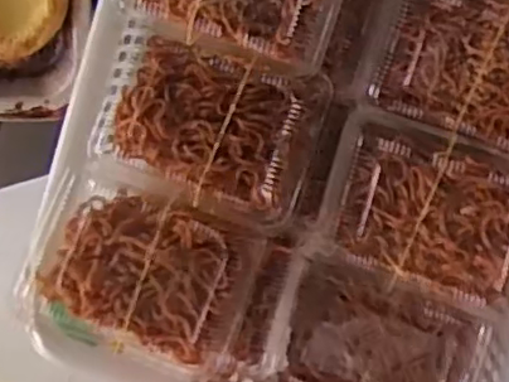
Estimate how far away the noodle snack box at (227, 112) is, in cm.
41.1
